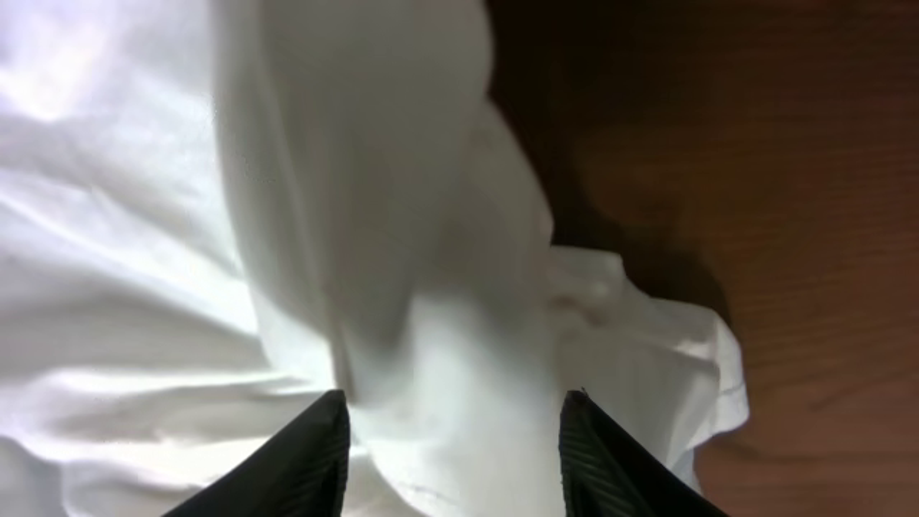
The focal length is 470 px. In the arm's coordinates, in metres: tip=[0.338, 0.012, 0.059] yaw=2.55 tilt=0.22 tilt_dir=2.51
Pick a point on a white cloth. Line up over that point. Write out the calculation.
White cloth: pixel (384, 286)
Going straight down, the gripper lands at: (430, 346)
Gap right in the picture ~ -0.010 m
Gap up in the picture ~ 0.014 m
Picture right, in the arm's axes = (cos(yaw), sin(yaw)) = (cos(2.55), sin(2.55)) = (-0.830, 0.558)
Picture up, in the arm's axes = (-sin(yaw), cos(yaw)) = (-0.558, -0.830)
Move = gap right * picture right + gap up * picture up = -0.010 * (-0.830, 0.558) + 0.014 * (-0.558, -0.830) = (0.000, -0.017) m
Goal = tip + move = (0.338, 0.012) + (0.000, -0.017) = (0.338, -0.005) m
Distance to move = sqrt(0.000**2 + (-0.017)**2) = 0.017 m
Lined up already (within 0.02 m)? 0.017 < 0.02, so yes
